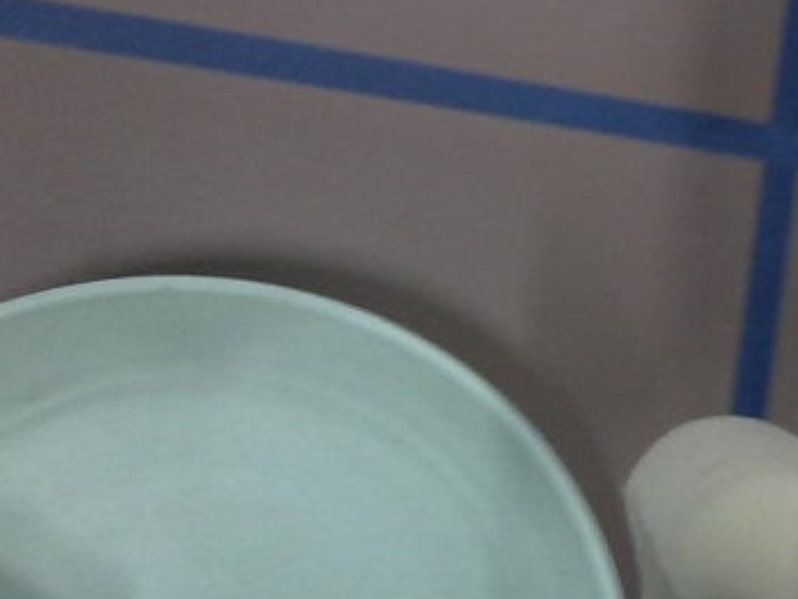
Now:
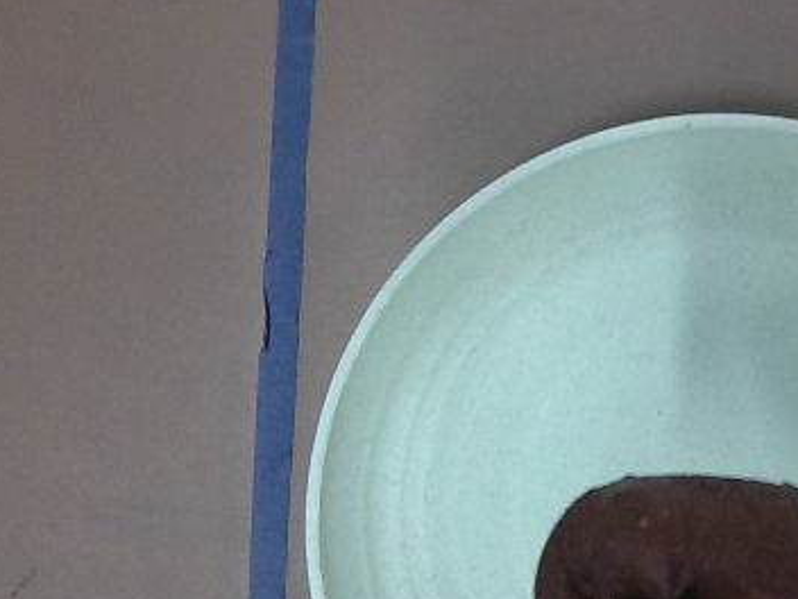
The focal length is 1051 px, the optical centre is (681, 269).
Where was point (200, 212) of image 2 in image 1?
out of view
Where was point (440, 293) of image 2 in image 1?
out of view
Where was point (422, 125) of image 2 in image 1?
out of view
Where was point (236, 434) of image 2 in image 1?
out of view
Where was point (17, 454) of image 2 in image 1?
out of view
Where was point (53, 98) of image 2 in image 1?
out of view
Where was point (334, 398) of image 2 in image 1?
out of view
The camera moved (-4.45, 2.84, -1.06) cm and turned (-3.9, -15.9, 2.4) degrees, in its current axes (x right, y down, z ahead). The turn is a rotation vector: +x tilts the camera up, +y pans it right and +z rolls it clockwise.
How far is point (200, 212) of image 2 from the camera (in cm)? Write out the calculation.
In image 1: out of view, so can't triangulate
Depth ≈ 27.6 cm
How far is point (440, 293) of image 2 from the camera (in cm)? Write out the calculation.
In image 1: out of view, so can't triangulate
Depth ≈ 25.6 cm
